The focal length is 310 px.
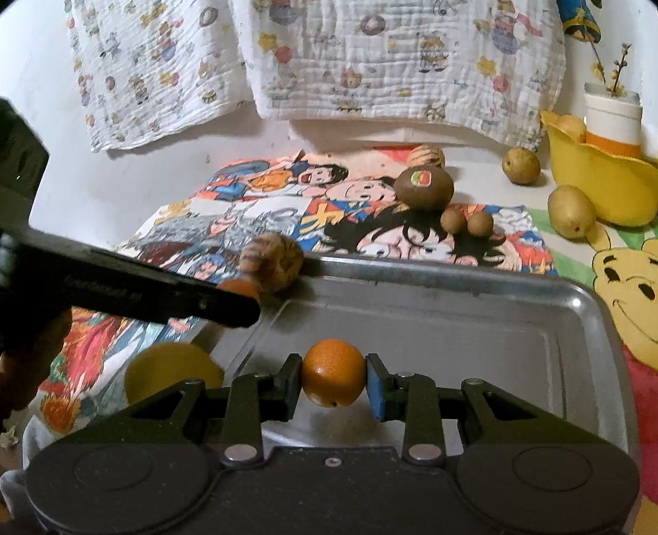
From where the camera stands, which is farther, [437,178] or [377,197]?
[377,197]

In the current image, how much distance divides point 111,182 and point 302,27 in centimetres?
65.4

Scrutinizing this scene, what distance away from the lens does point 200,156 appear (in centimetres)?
57.7

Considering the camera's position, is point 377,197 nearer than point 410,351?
No

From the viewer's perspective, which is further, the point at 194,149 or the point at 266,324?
the point at 194,149

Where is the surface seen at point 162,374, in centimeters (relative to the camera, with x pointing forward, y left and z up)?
(14.8, 9.1, -5.7)

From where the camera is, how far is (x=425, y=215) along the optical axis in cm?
33.0

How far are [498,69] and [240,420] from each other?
18.35 inches

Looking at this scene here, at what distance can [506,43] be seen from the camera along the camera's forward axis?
28.8cm

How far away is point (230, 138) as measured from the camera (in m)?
0.538

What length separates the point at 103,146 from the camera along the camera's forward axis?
0.595 m

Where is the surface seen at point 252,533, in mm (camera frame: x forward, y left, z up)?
(33, 12, -39)

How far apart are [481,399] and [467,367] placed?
0.383 ft

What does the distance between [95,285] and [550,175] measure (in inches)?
21.08

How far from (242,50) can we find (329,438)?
48.6 centimetres

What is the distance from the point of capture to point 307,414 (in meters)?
0.171

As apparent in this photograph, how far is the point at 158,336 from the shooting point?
0.248 meters

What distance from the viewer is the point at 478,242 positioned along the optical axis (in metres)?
0.280

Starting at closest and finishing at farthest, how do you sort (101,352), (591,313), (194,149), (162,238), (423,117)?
(591,313)
(101,352)
(162,238)
(423,117)
(194,149)

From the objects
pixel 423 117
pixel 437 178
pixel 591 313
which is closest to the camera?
pixel 591 313

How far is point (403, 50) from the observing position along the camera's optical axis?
1.151 ft

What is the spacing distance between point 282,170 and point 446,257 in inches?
13.17

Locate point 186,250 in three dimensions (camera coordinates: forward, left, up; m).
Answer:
(0.337, 0.164, 0.021)
